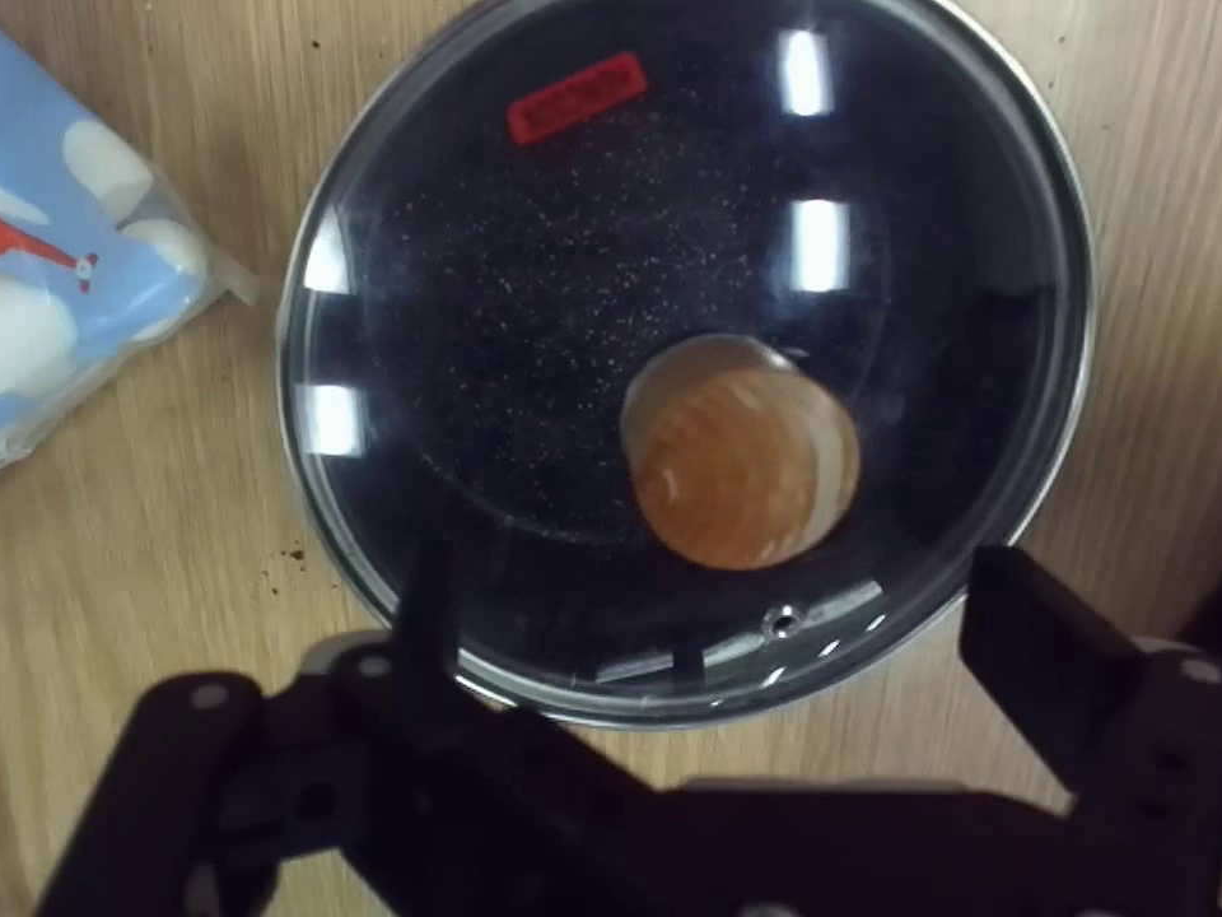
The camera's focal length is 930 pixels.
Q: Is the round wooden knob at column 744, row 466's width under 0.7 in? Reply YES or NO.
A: NO
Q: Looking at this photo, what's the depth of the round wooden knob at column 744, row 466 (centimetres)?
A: That's 14.0 cm.
